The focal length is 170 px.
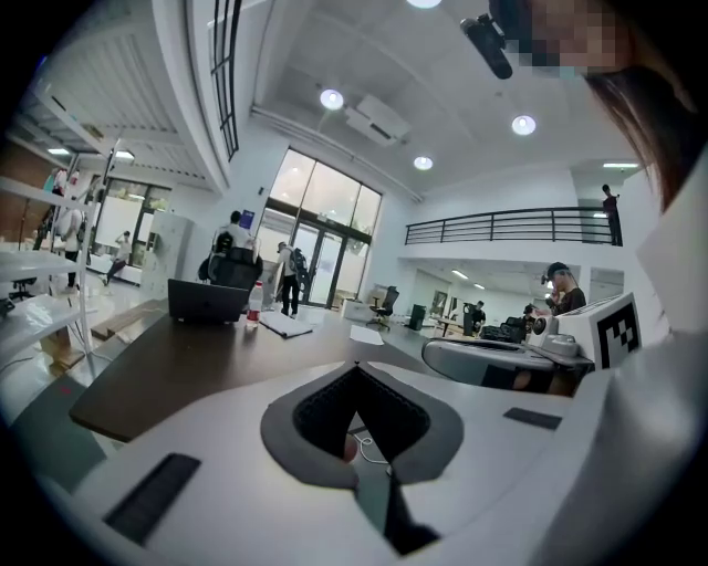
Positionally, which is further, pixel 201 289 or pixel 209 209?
pixel 209 209

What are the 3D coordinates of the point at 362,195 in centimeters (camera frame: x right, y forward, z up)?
(17.6, 512.7, 281.6)

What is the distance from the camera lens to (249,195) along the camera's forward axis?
330.1 centimetres

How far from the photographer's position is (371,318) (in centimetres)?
441.6

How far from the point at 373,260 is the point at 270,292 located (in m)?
3.145

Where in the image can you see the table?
(166, 371)

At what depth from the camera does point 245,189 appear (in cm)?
322.6

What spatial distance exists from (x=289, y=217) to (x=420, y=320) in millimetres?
5512

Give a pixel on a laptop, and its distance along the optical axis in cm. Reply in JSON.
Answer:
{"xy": [206, 301], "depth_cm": 51.1}

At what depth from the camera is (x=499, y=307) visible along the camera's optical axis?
4.183m

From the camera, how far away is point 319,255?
4.653 metres

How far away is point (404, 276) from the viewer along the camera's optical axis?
234.01 inches

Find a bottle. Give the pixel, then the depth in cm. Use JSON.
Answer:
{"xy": [256, 303], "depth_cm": 72.2}

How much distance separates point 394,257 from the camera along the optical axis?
5666 mm

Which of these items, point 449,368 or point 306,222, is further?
point 306,222

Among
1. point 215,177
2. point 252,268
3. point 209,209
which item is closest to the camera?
point 252,268

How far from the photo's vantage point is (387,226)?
5417 millimetres

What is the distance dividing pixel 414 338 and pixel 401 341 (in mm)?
653

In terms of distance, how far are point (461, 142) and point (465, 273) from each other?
394.5 centimetres

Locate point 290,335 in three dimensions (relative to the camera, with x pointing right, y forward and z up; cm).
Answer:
(-32.0, 75.4, -26.3)
